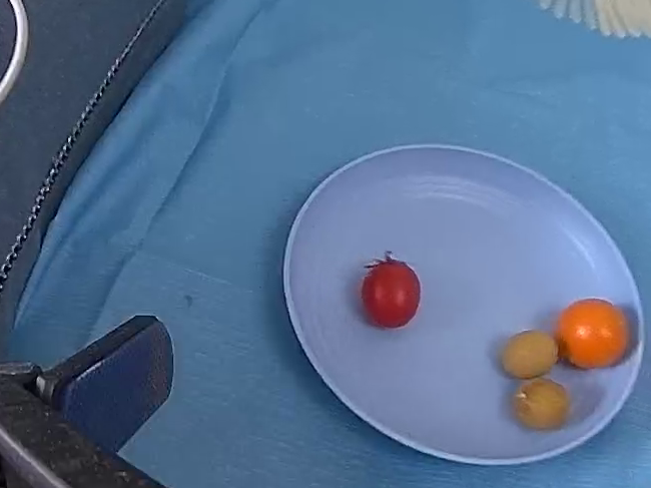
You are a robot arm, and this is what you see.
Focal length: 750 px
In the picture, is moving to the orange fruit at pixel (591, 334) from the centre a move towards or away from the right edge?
towards

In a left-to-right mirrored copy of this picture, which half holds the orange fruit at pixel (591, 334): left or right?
left

